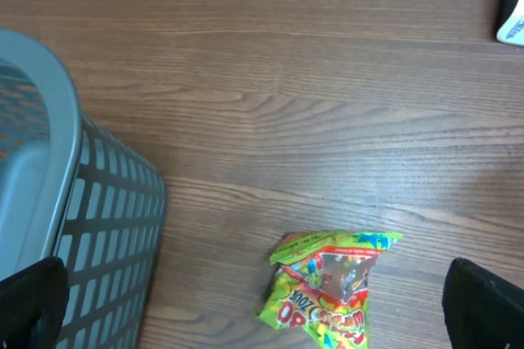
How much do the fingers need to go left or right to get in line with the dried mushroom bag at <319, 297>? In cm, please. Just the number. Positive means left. -7.4
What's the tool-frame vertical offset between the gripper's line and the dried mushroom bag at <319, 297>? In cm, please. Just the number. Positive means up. -23.9
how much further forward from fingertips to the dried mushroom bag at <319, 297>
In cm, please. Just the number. 20.6
